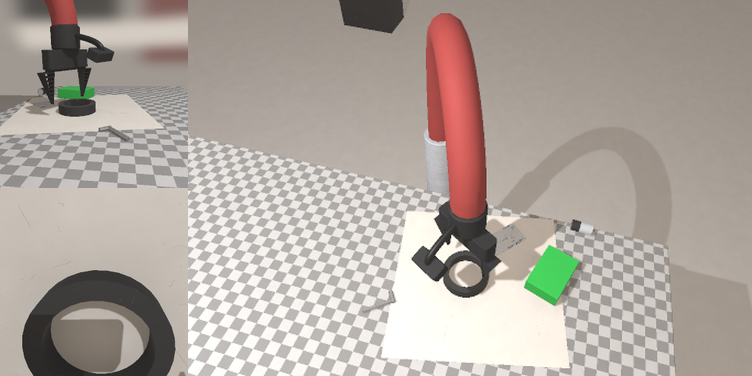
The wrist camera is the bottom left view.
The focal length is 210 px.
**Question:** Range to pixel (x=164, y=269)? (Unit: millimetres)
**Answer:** About 138 millimetres

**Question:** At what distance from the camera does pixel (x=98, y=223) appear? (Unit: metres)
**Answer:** About 0.134 metres

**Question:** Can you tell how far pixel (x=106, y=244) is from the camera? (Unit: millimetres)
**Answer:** About 137 millimetres

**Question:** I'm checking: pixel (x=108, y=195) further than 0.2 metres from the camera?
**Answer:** No

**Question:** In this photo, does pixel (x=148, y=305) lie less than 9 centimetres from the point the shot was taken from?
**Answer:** No

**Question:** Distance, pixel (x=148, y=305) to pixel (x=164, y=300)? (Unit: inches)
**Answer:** About 1.2 inches

